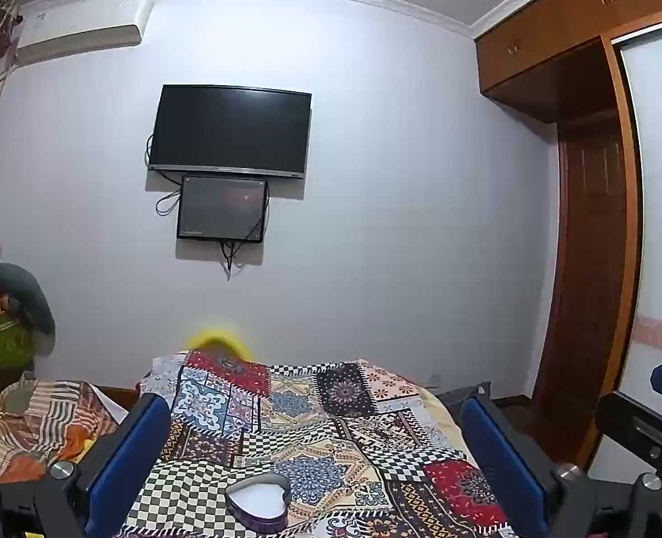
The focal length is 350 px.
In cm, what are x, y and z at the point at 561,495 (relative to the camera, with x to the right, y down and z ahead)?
(5.7, 5.2, 5.6)

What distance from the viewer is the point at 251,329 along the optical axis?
163.1 cm

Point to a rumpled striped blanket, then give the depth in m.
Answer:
[32, 426], 0.666 m

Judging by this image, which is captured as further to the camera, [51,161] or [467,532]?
[51,161]

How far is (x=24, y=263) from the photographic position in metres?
1.279

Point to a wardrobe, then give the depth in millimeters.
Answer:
(596, 217), 1654 millimeters

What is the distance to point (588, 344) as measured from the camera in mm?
1617

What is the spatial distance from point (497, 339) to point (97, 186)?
2.445 metres

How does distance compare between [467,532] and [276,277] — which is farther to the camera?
[276,277]

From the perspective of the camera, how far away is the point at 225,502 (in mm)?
411

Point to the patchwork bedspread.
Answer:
(314, 426)

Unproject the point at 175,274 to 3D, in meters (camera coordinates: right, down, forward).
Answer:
(-0.732, 0.016, 1.518)

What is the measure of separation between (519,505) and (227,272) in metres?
1.610

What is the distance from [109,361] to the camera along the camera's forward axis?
144.9 centimetres

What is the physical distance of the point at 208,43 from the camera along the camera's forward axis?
4.792 ft

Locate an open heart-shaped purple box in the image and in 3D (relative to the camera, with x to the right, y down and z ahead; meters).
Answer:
(258, 502), at (-0.102, 0.334, 0.409)

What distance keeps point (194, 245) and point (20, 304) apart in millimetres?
933

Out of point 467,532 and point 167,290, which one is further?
point 167,290

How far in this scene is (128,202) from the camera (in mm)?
1434

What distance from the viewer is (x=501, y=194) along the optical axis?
76.16 inches

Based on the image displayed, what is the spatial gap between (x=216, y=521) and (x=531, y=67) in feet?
7.063

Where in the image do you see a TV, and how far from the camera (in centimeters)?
(230,129), 146.8 centimeters
